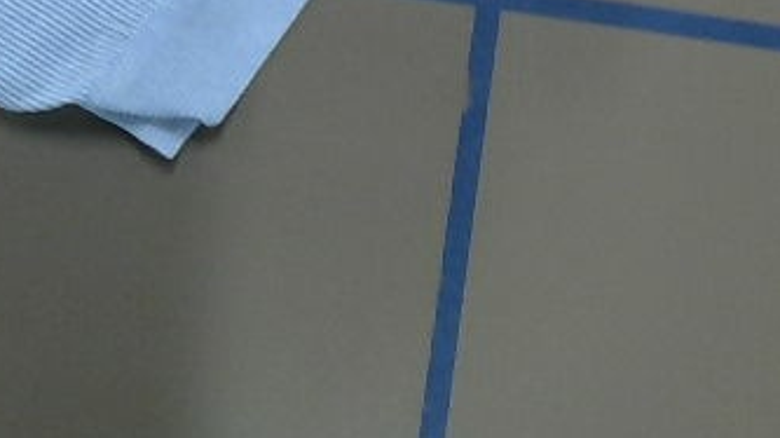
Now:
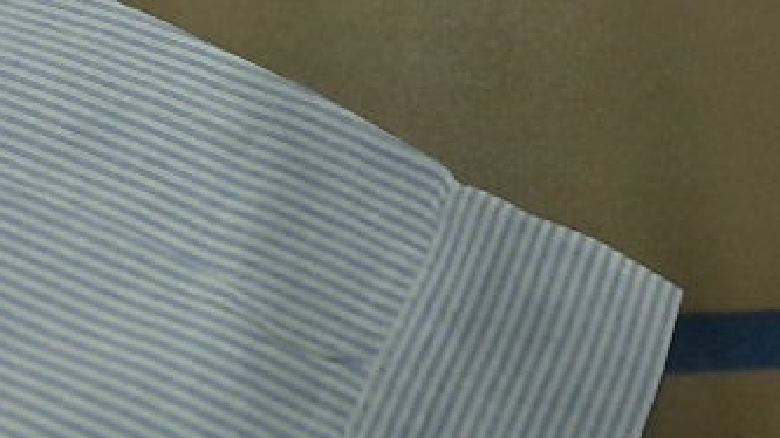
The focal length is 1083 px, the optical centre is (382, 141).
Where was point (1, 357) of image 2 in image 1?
out of view
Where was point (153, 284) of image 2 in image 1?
out of view
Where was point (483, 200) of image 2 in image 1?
out of view
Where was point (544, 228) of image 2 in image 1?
out of view
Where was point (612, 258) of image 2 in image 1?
out of view
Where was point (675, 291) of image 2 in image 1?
out of view
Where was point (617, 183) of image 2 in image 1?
out of view
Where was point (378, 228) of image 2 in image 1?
out of view
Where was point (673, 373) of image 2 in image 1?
out of view
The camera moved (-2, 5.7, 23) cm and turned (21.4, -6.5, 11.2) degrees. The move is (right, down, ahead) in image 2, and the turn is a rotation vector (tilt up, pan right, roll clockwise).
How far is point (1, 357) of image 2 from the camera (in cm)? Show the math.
Match in image 1: out of view, so can't triangulate
Depth: about 19.2 cm
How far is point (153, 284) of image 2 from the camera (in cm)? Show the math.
Match in image 1: out of view, so can't triangulate
Depth: about 19.5 cm
